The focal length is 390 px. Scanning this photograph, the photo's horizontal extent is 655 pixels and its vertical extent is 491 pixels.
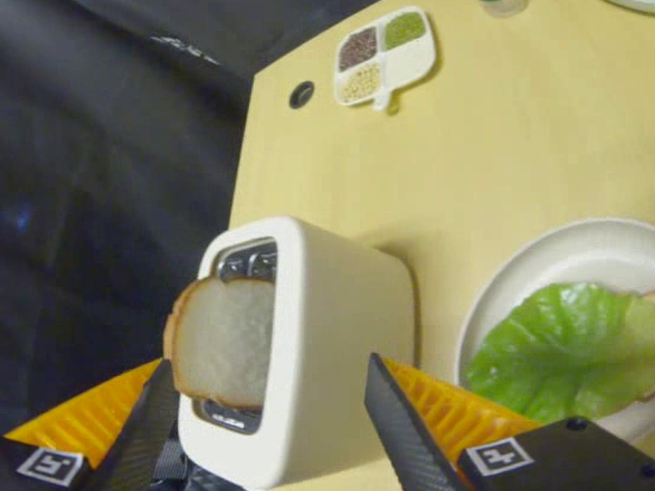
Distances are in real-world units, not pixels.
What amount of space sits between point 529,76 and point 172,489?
101.6 cm

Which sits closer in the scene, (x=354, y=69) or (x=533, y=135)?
(x=533, y=135)

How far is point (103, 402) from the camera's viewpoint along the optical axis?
0.10 metres

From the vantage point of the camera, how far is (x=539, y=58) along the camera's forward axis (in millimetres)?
340

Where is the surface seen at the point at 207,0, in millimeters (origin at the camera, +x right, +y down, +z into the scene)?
(-226, -565, 608)

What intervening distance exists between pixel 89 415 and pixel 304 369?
0.447ft

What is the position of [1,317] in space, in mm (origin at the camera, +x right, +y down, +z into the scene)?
(-572, 165, 507)

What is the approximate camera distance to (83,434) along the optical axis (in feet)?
0.26

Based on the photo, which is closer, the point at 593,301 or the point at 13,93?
the point at 593,301

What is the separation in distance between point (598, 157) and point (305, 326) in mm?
300

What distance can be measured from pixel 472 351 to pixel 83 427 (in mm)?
281

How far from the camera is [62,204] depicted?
0.60 m

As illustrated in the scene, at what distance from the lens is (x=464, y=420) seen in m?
0.10

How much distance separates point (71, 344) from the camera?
619 mm

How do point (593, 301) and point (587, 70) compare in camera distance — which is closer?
point (593, 301)

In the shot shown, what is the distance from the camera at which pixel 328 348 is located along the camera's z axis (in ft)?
0.76

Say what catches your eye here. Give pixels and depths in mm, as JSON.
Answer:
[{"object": "bread slice", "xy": [224, 342], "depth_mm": 208}, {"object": "toaster", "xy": [324, 344], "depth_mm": 231}]

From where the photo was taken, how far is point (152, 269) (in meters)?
0.75
